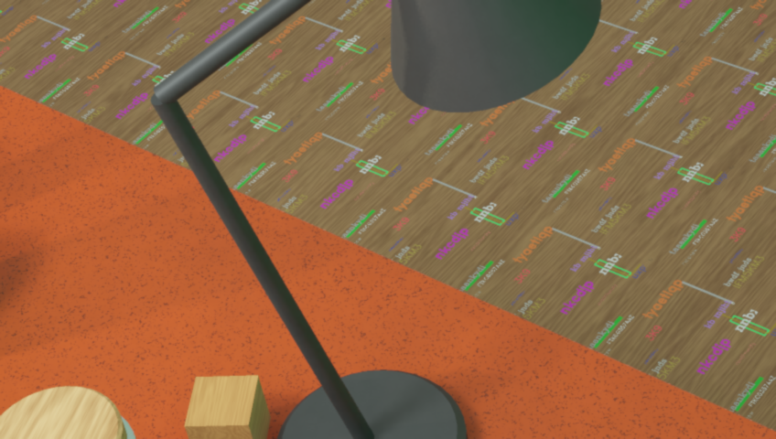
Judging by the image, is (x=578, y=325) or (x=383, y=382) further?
(x=578, y=325)

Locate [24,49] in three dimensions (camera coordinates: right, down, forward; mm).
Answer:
(-542, -253, 2881)

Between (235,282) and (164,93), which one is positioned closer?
(164,93)

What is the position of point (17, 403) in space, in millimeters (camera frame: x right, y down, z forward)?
(-202, 101, 1058)

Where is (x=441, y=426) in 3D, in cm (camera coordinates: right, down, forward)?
(3.2, 12.4, 115.5)

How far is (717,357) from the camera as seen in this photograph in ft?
7.332

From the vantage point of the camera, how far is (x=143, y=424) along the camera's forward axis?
1217 millimetres

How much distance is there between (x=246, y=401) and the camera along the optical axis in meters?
1.165

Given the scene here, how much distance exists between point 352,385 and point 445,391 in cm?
5.8

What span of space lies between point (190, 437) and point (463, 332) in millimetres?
190

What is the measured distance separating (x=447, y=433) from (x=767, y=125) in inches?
57.31

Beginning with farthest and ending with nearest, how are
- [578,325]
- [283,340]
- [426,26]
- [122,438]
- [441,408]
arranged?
1. [578,325]
2. [283,340]
3. [441,408]
4. [122,438]
5. [426,26]

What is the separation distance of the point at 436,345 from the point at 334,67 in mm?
1540

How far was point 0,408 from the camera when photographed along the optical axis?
124.7 cm

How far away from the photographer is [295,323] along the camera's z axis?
1075 millimetres

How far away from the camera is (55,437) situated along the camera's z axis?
103.5 cm

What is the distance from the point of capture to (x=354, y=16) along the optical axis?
2.817m

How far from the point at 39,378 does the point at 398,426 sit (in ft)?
0.837

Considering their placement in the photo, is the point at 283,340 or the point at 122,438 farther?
the point at 283,340

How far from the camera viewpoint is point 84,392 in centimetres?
105.6

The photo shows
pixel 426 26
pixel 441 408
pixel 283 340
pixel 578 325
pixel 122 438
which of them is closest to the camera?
pixel 426 26

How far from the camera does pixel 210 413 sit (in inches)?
45.74

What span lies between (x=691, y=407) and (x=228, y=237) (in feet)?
1.160
